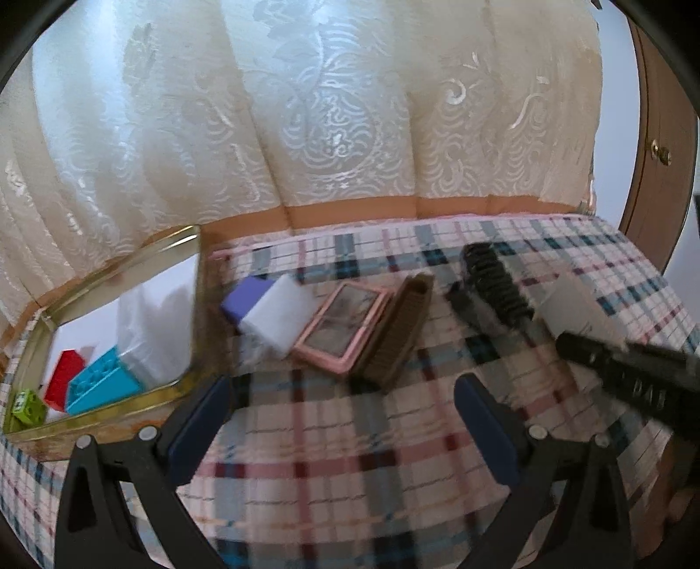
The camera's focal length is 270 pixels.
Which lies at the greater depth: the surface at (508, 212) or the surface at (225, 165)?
surface at (508, 212)
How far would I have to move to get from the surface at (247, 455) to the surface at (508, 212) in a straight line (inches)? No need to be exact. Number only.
15
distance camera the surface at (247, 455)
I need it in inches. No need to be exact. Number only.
5
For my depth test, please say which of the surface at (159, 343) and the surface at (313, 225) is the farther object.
surface at (313, 225)
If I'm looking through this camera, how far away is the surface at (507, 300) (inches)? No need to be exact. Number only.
6
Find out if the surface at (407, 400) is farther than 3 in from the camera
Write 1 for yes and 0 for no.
1
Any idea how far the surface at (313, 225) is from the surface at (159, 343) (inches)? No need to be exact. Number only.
8
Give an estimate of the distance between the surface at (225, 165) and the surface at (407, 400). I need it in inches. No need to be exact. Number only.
10
